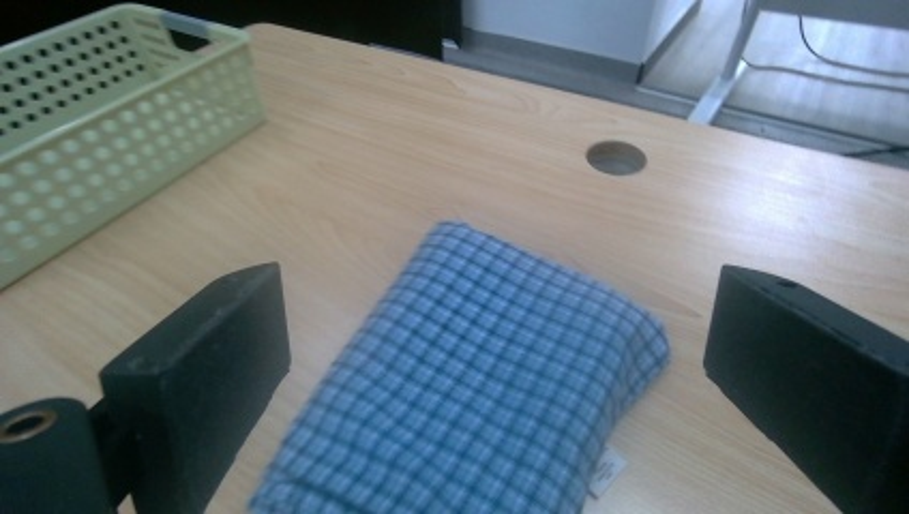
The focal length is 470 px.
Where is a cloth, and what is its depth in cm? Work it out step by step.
Location: (489, 371)
Endpoints: (345, 348), (585, 490)
Size in the image = √((585 − 345)² + (490 − 348)²) = 279 px
Physical size ≈ 13.1 cm
Distance from the camera = focal length × physical size / size in the image = 470 × 13.1 / 279 = 22.1 cm
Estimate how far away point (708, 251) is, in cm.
31.9
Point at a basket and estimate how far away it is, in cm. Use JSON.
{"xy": [127, 101], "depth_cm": 34.8}
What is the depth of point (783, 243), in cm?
32.0
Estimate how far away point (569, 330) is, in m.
0.24
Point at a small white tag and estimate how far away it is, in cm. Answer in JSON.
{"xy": [609, 465], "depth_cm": 22.9}
